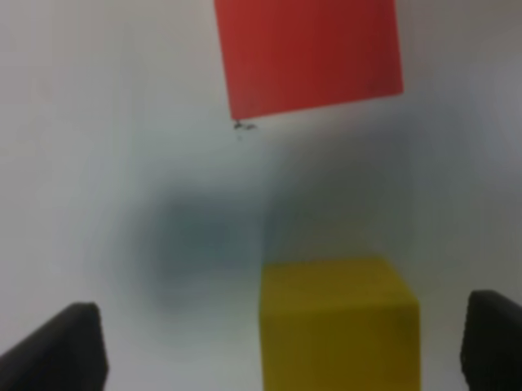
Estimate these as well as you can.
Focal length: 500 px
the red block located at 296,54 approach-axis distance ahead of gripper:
0.017 m
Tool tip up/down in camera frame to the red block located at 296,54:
up
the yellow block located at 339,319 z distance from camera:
0.124 m
